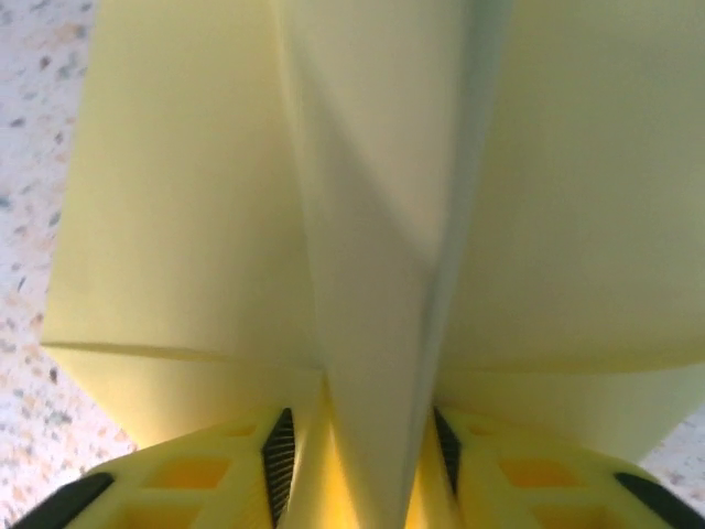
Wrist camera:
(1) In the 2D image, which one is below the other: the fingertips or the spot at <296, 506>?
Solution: the spot at <296, 506>
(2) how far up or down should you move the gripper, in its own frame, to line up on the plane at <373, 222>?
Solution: 4.3 cm up
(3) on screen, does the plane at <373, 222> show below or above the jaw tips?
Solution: above
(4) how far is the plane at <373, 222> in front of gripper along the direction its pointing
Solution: 1.1 cm
